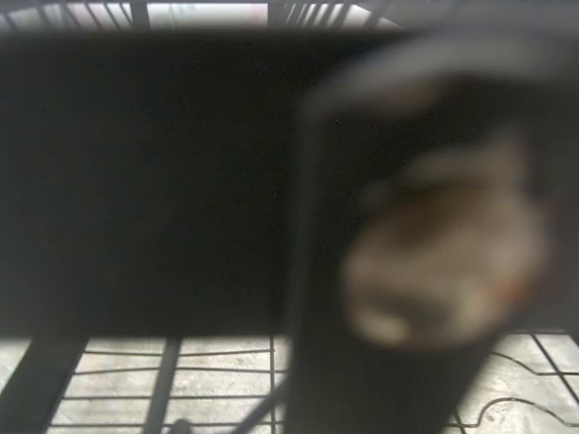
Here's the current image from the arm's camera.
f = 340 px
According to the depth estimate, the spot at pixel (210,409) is two hundred forty-four millimetres from the camera.
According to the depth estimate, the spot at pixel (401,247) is thirty-five millimetres from the camera.
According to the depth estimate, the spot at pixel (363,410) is forty-five millimetres from the camera.
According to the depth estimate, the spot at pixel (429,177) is thirty-three millimetres from the camera.
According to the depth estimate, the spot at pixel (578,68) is thirty millimetres from the camera.
